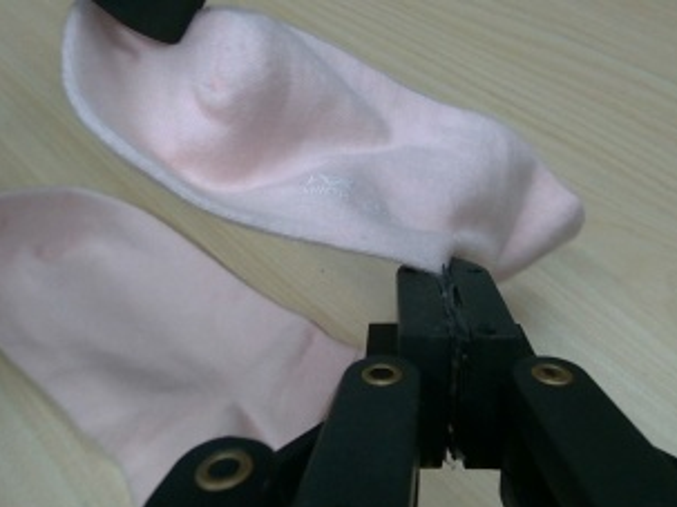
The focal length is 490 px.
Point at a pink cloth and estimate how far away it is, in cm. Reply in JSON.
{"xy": [280, 135], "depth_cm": 10.8}
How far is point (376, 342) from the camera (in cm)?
8.9
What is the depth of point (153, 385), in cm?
18.4
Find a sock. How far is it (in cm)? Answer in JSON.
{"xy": [175, 362], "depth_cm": 18.8}
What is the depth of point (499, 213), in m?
0.130
